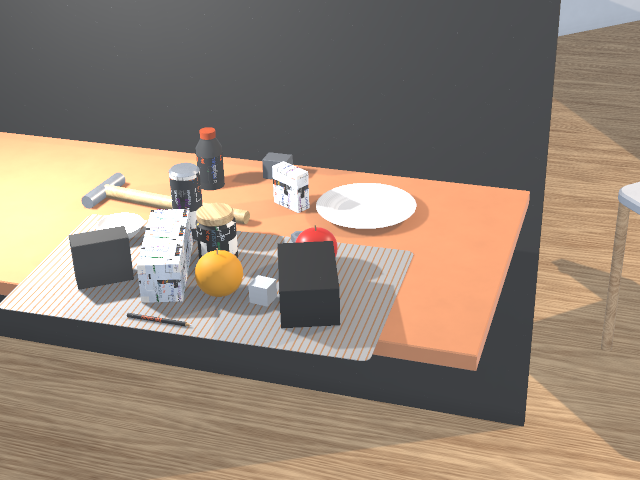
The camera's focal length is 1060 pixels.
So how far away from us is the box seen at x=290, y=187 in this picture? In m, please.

1.95

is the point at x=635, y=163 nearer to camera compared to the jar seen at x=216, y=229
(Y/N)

N

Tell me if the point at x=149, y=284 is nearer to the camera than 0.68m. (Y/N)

N

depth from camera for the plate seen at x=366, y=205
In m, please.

1.97

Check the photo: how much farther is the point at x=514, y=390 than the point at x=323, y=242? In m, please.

0.74

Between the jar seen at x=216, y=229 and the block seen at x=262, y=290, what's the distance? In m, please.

0.15

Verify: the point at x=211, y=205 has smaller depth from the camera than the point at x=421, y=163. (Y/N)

Y

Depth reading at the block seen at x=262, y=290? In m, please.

1.67

